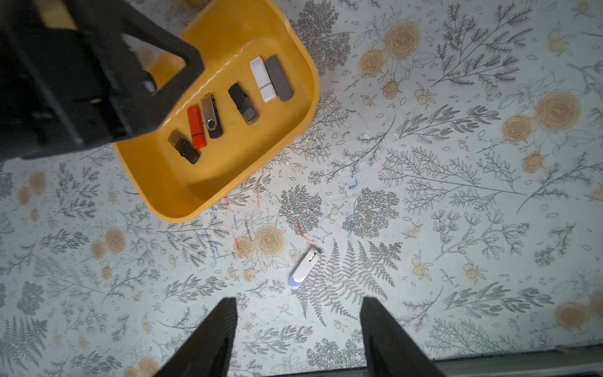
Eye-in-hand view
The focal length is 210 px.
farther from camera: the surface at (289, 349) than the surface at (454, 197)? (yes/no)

yes

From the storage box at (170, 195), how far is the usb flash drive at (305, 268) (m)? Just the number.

0.20

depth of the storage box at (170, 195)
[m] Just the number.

0.28

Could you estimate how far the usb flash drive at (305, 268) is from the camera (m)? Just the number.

0.28

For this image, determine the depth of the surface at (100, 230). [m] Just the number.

0.35

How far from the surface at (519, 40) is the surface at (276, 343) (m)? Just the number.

0.46

